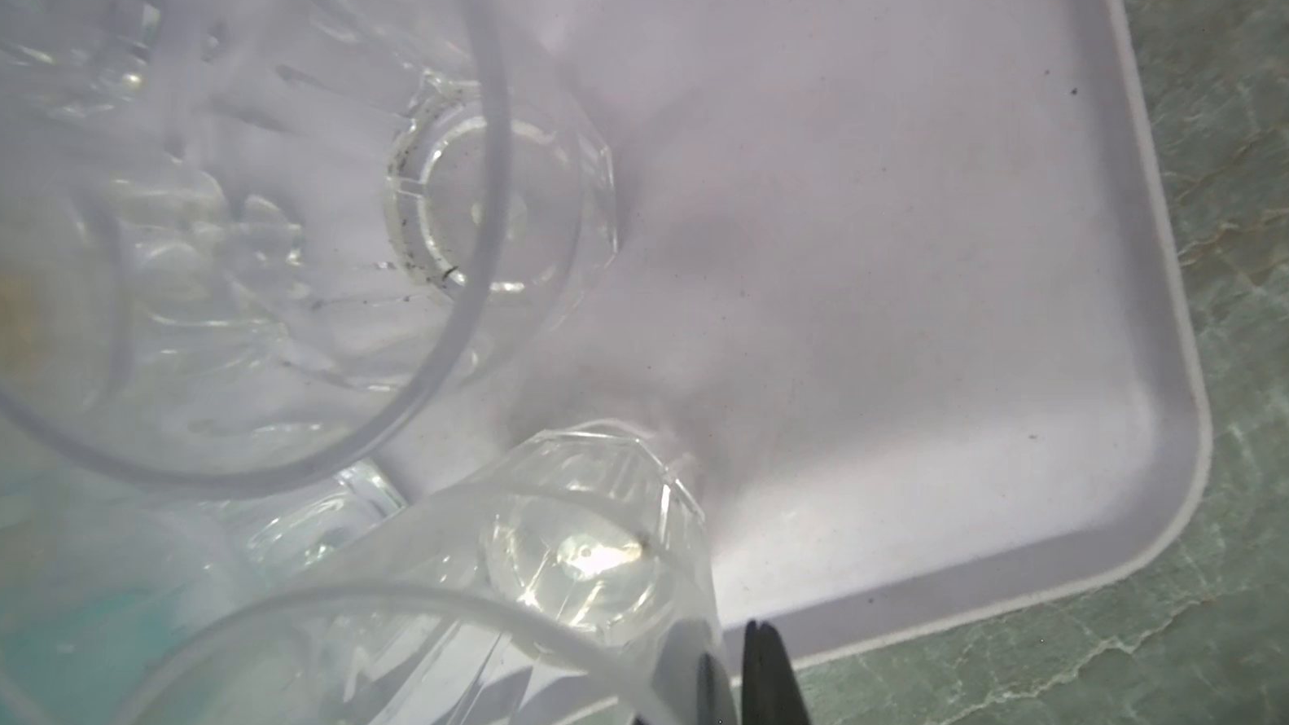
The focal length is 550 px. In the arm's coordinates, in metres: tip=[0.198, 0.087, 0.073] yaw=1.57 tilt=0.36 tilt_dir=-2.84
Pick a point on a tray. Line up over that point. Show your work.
Tray: pixel (889, 300)
Spot straight below the gripper: (736, 500)
Gap right in the image ≈ 0.042 m
Gap up in the image ≈ 0.054 m
Image right, in the arm's axes = (cos(yaw), sin(yaw)) = (cos(1.57), sin(1.57)) = (0.001, 1.000)
Image up, in the arm's axes = (-sin(yaw), cos(yaw)) = (-1.000, 0.001)
Move = gap right × image right + gap up × image up = 0.042 × (0.001, 1.000) + 0.054 × (-1.000, 0.001) = (-0.054, 0.042) m
New position = tip + move = (0.198, 0.087) + (-0.054, 0.042) = (0.144, 0.129) m
Length of the move = √((-0.054)² + 0.042²) = 0.068 m
Lined up before the move (within 0.02 m)? 0.068 ≥ 0.02, so no
